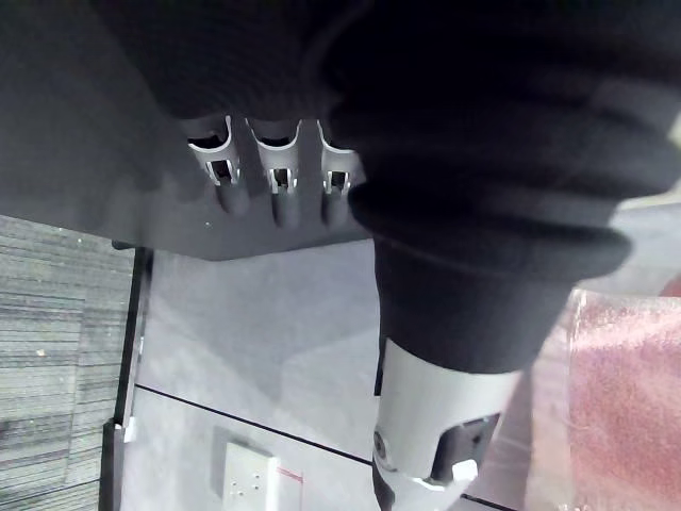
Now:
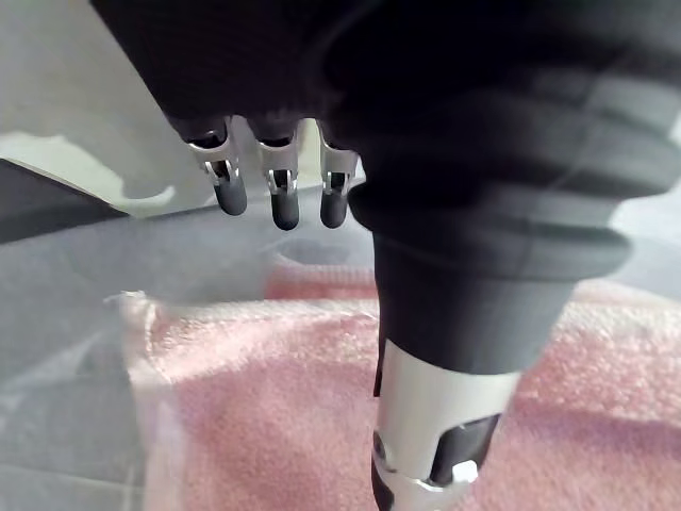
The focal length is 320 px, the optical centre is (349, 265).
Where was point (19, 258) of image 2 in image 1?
hidden
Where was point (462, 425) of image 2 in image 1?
on the gripper
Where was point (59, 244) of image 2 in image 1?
hidden
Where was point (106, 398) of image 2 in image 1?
hidden
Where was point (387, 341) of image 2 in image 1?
on the gripper
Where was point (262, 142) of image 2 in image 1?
on the gripper
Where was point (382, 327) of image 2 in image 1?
on the gripper
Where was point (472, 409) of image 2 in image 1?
on the gripper
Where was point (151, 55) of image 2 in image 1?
on the gripper
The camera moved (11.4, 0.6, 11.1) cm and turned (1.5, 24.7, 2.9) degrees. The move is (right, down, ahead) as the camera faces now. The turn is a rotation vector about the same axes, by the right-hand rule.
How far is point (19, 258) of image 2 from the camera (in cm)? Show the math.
Same point in image 1: hidden, so can't triangulate
Depth ≈ 22.1 cm
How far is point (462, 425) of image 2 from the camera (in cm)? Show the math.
Same point in image 1: it moves with the camera, so can't triangulate
Depth ≈ 7.3 cm
